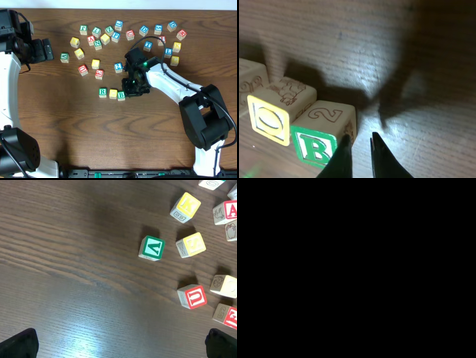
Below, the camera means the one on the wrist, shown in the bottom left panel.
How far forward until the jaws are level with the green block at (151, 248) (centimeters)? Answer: 18.5 centimeters.
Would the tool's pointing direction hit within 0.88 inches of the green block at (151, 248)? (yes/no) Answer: No.
